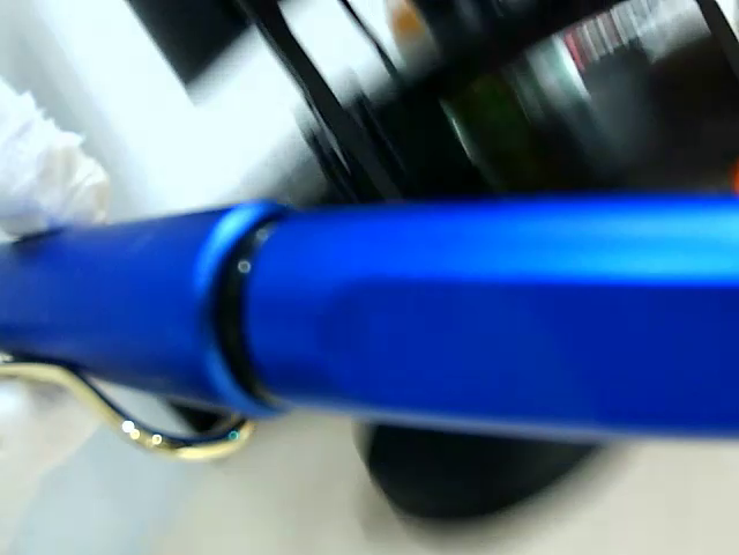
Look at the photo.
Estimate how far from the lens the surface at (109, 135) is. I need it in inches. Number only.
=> 14.1
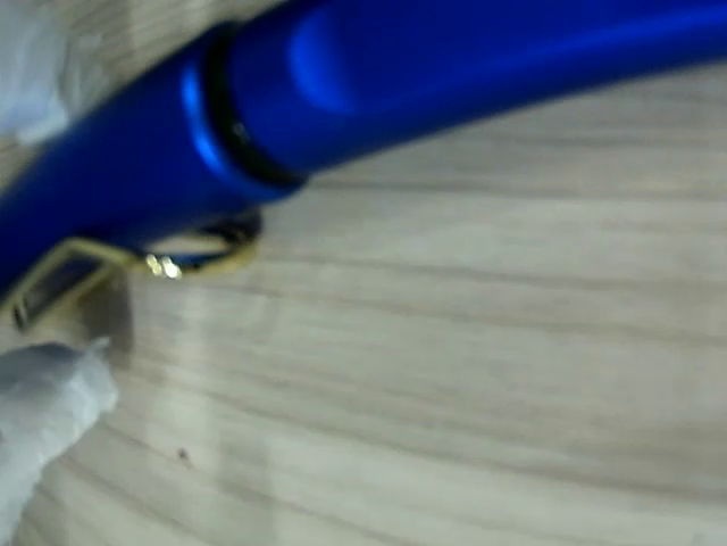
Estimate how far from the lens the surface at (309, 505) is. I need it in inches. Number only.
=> 2.1
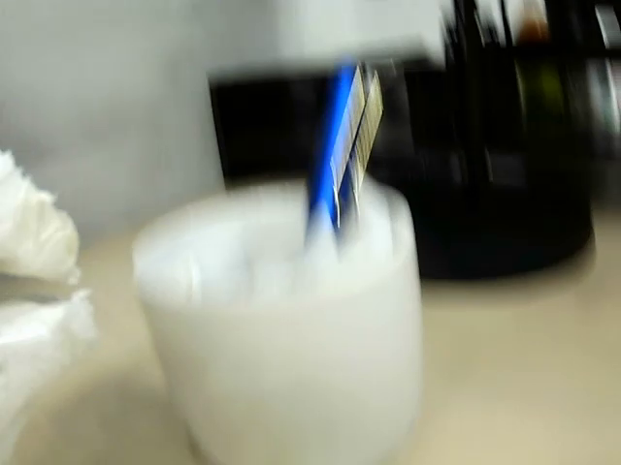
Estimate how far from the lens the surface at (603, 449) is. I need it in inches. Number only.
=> 3.3
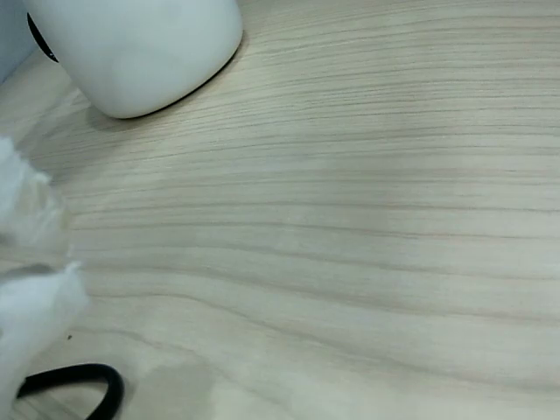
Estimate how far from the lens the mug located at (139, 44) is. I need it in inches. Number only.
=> 4.2
